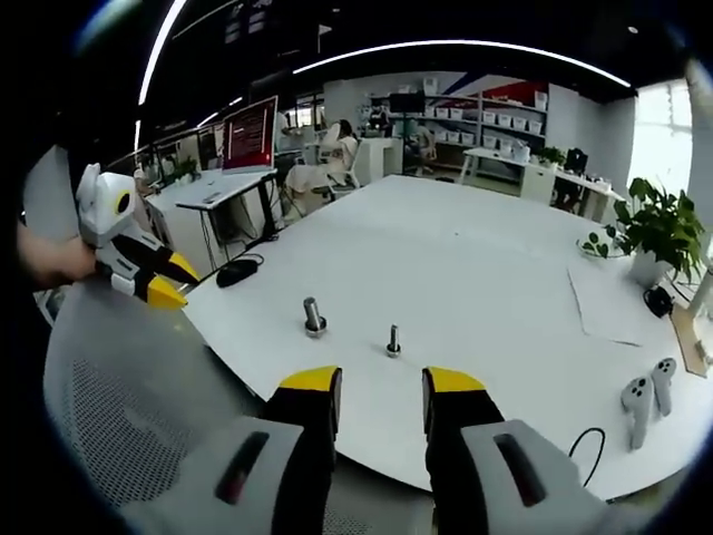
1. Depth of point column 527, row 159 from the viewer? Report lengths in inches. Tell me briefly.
Point column 527, row 159 has a depth from the camera of 96.5 in.
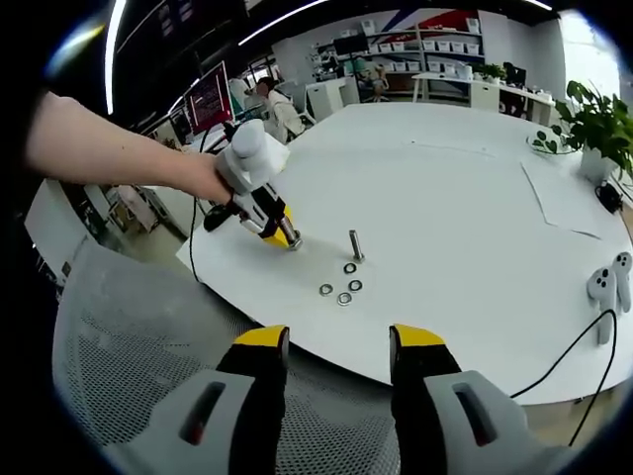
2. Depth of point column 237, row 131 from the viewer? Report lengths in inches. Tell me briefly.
Point column 237, row 131 has a depth from the camera of 7.6 in.
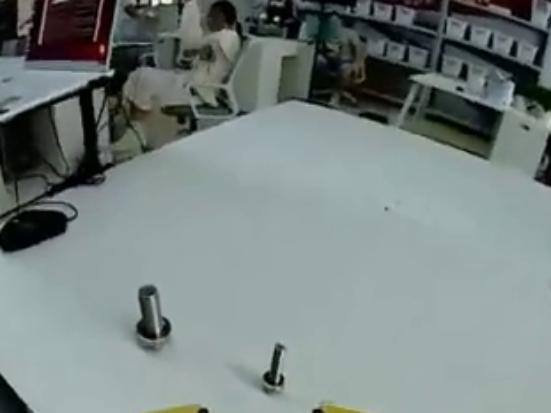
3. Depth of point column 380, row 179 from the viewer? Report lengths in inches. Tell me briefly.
Point column 380, row 179 has a depth from the camera of 30.0 in.
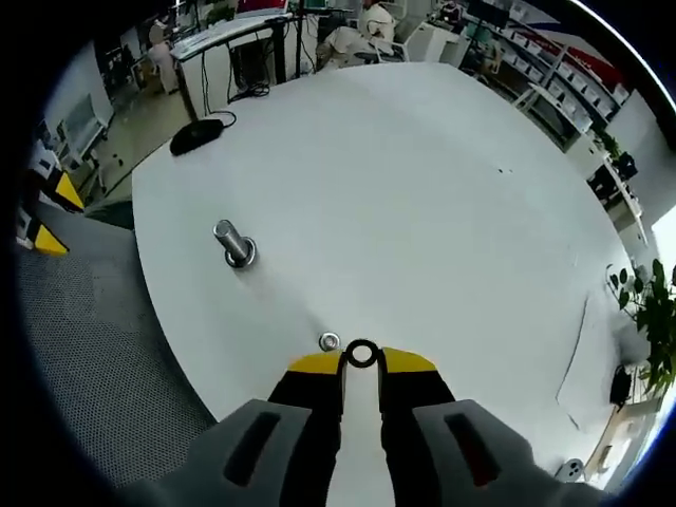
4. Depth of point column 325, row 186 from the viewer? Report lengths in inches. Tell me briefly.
Point column 325, row 186 has a depth from the camera of 11.0 in.
